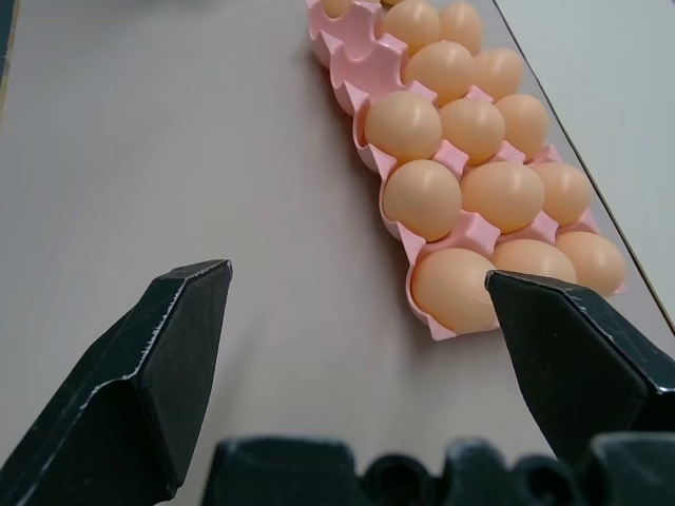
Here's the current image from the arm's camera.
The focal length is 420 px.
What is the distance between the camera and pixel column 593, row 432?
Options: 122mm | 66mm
66mm
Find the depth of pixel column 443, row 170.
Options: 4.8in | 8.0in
8.0in
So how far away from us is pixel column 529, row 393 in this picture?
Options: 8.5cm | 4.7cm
8.5cm
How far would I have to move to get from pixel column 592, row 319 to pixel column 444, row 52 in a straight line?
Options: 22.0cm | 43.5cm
22.0cm
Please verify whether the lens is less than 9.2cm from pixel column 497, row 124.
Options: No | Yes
No
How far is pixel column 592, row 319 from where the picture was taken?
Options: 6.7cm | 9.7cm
6.7cm
